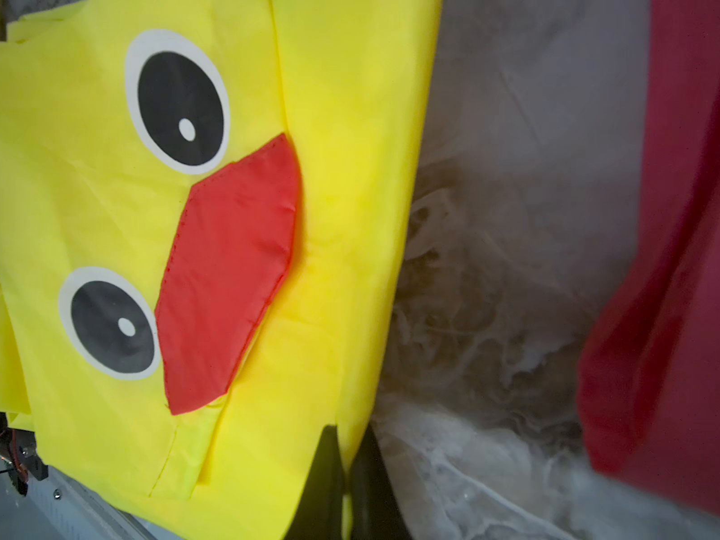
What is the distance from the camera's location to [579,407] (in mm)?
100

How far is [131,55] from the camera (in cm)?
11.2

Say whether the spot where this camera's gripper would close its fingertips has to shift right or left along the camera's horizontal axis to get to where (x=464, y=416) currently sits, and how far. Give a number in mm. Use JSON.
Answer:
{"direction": "right", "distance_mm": 45}

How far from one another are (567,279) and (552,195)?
1.09 inches

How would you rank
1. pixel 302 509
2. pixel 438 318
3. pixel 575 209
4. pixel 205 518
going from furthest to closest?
pixel 205 518 → pixel 438 318 → pixel 575 209 → pixel 302 509

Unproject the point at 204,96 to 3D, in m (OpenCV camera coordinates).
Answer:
(-0.057, -0.059, 0.108)

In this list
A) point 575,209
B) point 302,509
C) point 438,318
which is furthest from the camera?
point 438,318

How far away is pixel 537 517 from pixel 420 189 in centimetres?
12.5

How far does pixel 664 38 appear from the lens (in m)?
0.092

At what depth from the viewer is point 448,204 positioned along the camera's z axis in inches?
4.78

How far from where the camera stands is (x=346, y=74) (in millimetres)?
91

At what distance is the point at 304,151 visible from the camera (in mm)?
102

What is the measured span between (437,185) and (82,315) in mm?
176

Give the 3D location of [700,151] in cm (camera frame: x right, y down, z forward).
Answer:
(9.1, -3.0, 8.4)

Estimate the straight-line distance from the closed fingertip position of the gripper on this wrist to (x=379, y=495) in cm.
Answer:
3.1

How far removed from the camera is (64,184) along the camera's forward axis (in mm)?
131

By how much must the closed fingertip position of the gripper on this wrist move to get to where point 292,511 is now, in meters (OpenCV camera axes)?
(-0.027, 0.048, 0.036)

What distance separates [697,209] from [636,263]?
19 mm

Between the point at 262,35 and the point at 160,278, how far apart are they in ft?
0.317

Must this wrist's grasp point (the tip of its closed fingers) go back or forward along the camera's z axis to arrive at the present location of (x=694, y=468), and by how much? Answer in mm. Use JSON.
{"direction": "back", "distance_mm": 31}

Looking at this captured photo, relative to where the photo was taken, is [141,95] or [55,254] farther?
[55,254]

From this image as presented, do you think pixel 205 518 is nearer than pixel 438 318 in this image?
No

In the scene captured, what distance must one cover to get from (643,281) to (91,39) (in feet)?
0.689

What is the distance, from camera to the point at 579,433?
109 mm

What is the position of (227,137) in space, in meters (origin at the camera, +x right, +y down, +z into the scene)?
(-0.049, -0.045, 0.109)

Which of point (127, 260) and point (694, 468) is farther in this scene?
point (127, 260)

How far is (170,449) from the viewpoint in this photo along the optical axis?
0.463ft
